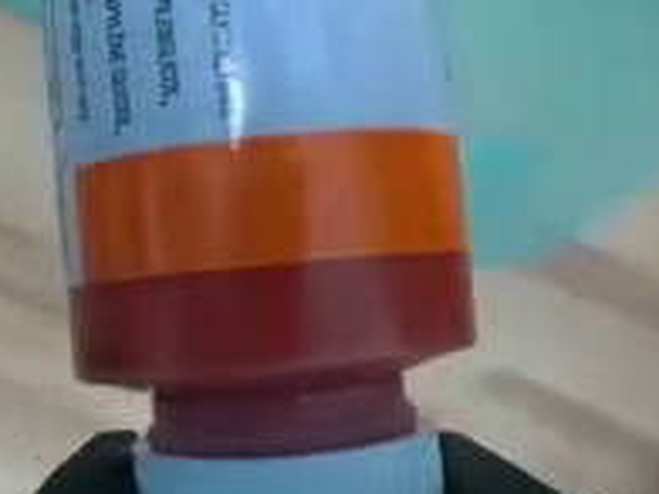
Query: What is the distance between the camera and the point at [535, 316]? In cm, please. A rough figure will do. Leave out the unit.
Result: 26
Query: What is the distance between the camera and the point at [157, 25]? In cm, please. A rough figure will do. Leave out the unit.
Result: 9
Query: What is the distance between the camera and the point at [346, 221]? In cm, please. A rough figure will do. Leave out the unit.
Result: 9
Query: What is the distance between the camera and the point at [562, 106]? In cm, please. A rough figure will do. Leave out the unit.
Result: 22
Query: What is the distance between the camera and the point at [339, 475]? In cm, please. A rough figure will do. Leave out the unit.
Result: 9
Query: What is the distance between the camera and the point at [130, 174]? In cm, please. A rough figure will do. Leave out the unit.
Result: 9
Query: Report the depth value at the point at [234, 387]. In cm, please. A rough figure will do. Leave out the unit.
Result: 9
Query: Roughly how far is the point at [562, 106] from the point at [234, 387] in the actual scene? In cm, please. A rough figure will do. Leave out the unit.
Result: 14
